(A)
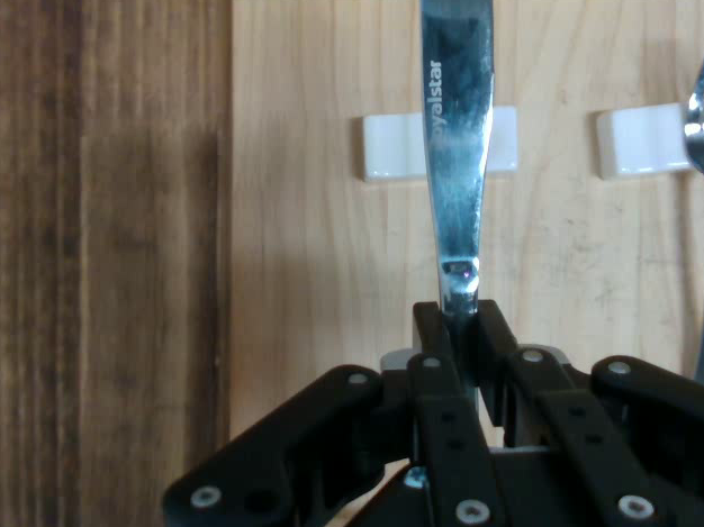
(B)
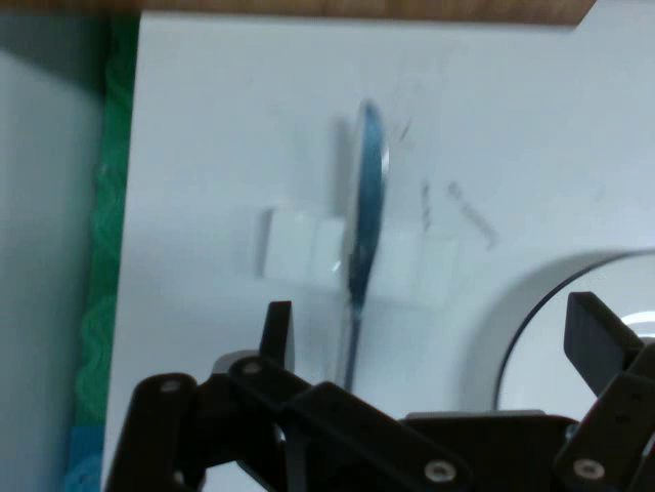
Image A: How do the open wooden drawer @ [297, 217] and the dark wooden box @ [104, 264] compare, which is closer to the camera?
The dark wooden box.
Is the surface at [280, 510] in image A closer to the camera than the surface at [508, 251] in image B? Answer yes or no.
Yes.
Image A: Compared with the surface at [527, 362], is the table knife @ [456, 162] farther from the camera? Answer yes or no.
Yes.
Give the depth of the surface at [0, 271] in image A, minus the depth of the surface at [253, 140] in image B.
-12.5 centimetres.
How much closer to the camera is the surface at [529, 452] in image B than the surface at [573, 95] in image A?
22.7 centimetres.
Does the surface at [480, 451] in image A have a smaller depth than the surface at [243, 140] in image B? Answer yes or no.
Yes.
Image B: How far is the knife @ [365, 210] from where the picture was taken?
33.6 centimetres.
